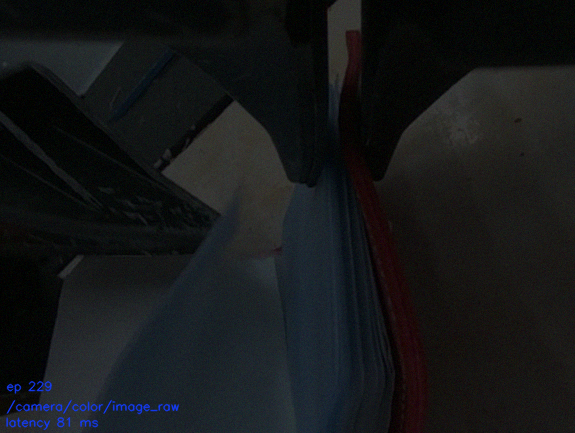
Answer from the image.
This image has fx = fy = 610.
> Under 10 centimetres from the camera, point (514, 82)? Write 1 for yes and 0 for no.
0
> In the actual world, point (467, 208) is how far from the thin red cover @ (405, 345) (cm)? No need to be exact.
5 centimetres
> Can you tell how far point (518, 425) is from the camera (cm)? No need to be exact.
13 centimetres
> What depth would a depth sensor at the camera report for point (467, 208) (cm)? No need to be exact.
16 centimetres
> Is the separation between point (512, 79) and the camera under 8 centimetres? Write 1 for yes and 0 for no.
0
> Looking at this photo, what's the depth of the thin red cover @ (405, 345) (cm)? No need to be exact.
12 centimetres
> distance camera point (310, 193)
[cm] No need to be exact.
15 centimetres
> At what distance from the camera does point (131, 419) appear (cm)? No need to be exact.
14 centimetres
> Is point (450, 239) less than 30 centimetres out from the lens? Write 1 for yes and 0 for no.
1
